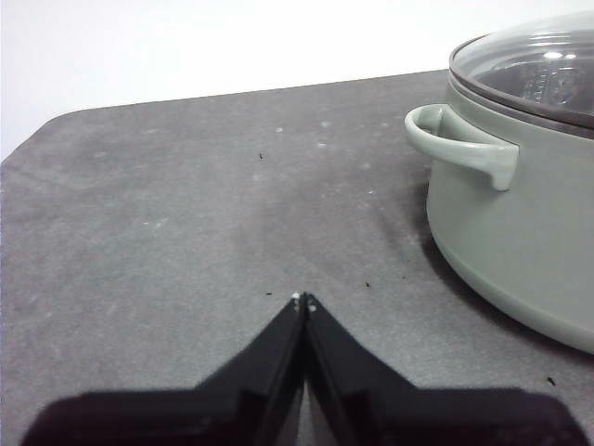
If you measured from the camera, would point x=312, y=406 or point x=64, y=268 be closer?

point x=312, y=406

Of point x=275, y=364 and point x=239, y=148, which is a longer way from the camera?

point x=239, y=148

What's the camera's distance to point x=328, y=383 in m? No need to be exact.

0.08

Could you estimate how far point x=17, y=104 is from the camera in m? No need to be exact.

0.70

